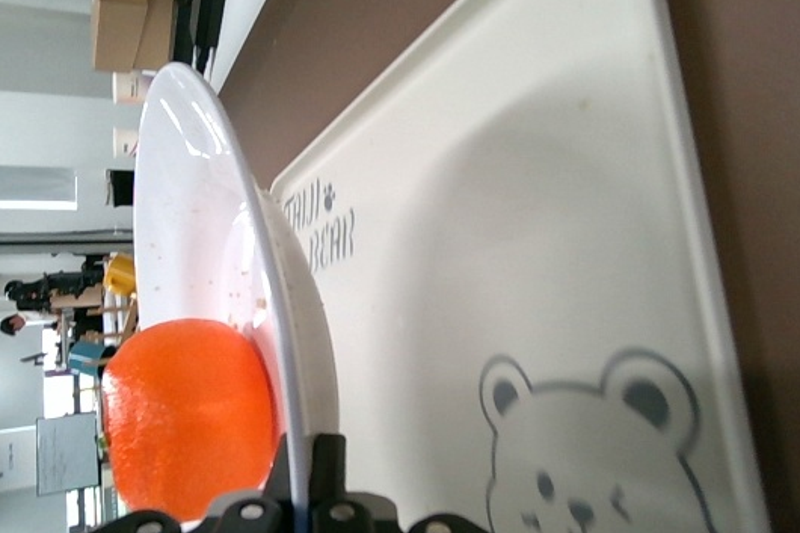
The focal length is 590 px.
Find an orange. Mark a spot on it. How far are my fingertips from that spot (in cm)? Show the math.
Where the fingertips would meet: pixel (315, 470), depth ≈ 16.4 cm
Orange: pixel (187, 397), depth ≈ 19.6 cm
Ahead = object depth − fingertip depth = 19.6 − 16.4 = 3.2 cm
Right of the fingertips ≈ -4.5 cm
Down from the fingertips ≈ -1.2 cm
Distance = √(ahead² + right² + down²) = √(3.2² + (-4.5)² + (-1.2)²) = 5.7 cm
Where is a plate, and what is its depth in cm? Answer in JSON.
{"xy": [498, 218], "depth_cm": 24.7}
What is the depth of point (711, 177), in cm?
16.6
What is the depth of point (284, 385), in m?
0.135
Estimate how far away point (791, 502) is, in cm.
15.0
